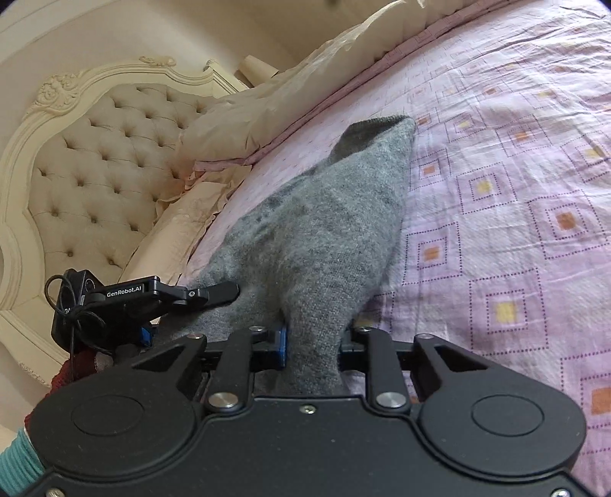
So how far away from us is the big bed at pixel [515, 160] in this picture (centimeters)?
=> 13.6 cm
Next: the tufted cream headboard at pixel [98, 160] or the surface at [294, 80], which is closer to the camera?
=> The surface at [294, 80]
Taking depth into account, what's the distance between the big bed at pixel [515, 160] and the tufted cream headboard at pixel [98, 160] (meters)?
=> 1.244 m
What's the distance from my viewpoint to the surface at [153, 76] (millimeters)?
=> 1115 mm
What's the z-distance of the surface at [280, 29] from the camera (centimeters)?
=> 187.1 cm
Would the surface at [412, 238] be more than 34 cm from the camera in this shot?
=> Nope
